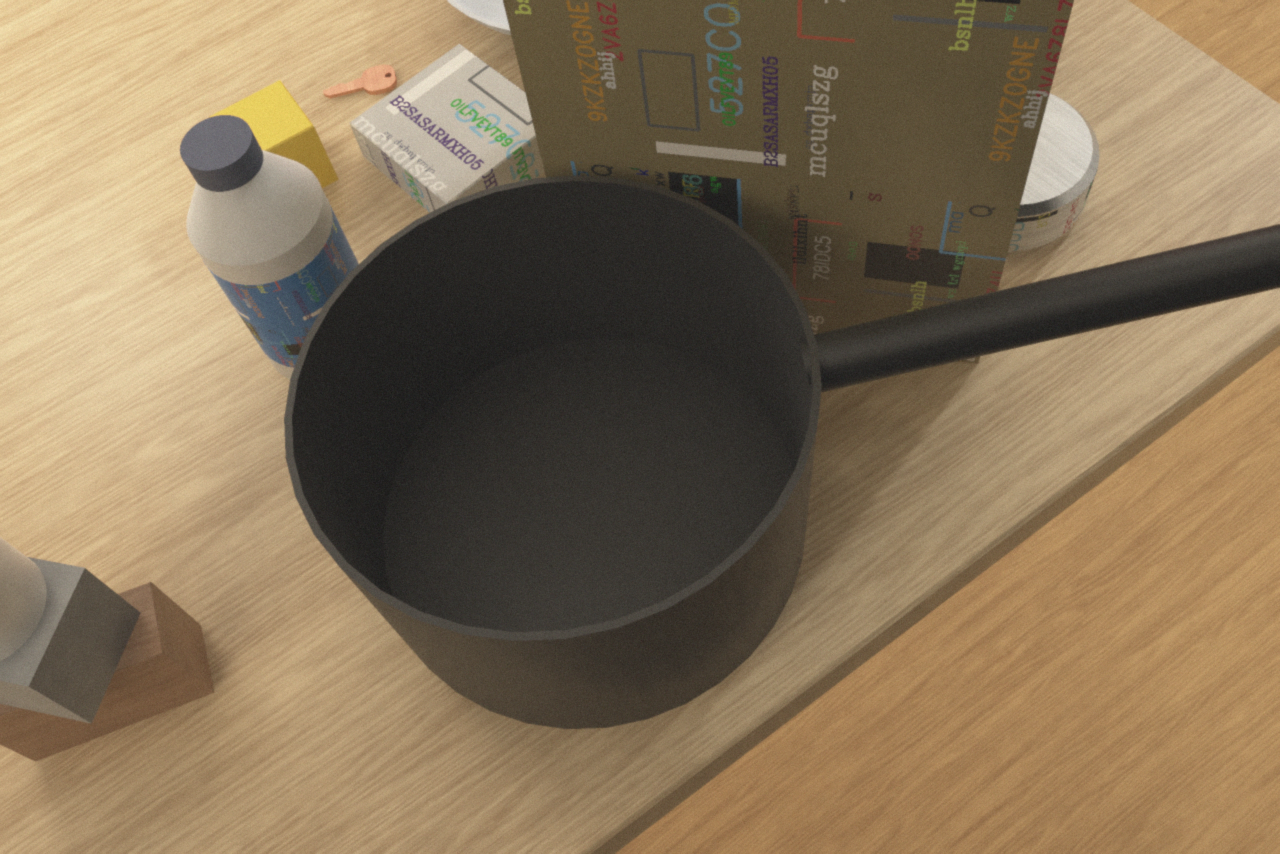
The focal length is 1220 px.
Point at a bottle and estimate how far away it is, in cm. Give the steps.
Pixel: (263, 234)
Opposite edges: (211, 273), (325, 197)
Size in the image = sqrt((325 - 211)**2 + (273 - 197)**2) = 137 px
Actual size ~ 5.9 cm
Depth = focal length * actual size / size in the image = 1220 * 5.9 / 137 = 52.5 cm
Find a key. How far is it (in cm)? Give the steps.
Pixel: (368, 82)
Opposite edges: (324, 93), (395, 75)
Size in the image = sqrt((395 - 324)**2 + (93 - 75)**2) = 73 px
Actual size ~ 4.1 cm
Depth = focal length * actual size / size in the image = 1220 * 4.1 / 73 = 68.5 cm
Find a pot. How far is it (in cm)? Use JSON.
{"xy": [617, 430], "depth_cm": 56.8}
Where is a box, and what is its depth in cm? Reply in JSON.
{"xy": [451, 132], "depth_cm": 63.9}
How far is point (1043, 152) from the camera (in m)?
0.585
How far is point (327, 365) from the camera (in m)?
0.488
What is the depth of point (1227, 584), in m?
1.283
